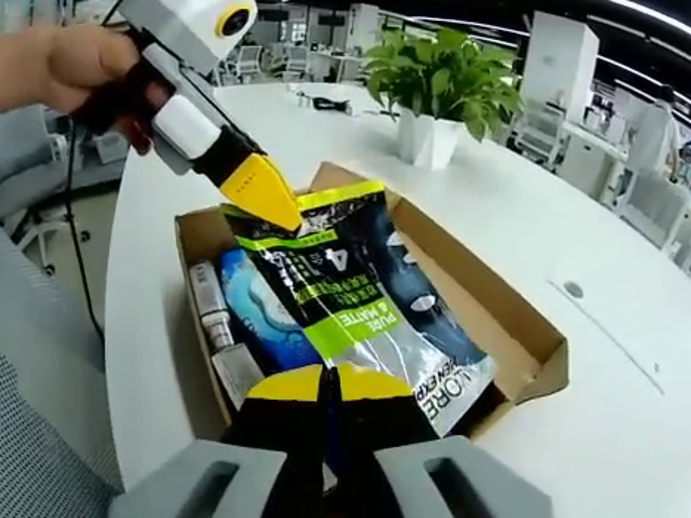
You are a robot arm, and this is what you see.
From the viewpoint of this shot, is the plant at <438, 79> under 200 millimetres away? nope
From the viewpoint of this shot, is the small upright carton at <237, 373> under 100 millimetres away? nope
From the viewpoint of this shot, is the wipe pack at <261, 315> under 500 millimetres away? yep
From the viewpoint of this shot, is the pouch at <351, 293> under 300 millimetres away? yep
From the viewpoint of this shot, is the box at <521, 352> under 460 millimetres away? yep
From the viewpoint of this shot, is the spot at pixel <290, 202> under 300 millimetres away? yep
